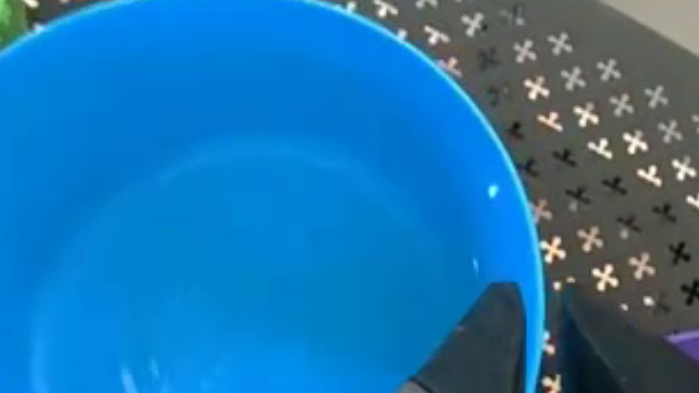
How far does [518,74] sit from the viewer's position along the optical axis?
0.208m

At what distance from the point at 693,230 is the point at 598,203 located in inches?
1.12

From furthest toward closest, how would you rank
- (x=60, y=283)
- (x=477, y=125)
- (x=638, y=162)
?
1. (x=638, y=162)
2. (x=60, y=283)
3. (x=477, y=125)

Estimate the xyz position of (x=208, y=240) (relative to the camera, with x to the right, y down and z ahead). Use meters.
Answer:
(-0.032, 0.010, 0.185)

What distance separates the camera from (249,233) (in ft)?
0.610

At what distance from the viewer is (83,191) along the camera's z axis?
17.5 cm

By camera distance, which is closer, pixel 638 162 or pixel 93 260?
pixel 93 260

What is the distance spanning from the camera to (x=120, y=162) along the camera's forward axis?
0.177 m

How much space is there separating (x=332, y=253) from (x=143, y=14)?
0.224 feet

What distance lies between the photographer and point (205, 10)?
0.505 ft

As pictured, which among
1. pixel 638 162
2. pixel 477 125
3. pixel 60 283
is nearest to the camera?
pixel 477 125

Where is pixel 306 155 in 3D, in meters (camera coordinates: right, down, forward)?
(-0.009, -0.010, 0.184)

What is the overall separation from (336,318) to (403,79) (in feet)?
0.204

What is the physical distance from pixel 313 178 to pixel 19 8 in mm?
75

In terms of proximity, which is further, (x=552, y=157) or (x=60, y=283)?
(x=552, y=157)

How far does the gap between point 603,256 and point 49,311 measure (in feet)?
0.439

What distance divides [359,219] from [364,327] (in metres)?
0.026

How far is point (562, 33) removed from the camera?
21.2 centimetres

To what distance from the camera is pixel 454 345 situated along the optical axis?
3.24 inches

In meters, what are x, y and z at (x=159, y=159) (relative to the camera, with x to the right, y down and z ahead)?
(-0.042, -0.008, 0.181)

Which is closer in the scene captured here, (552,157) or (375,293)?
(375,293)

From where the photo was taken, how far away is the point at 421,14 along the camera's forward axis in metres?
0.212

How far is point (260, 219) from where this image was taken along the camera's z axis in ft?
0.610
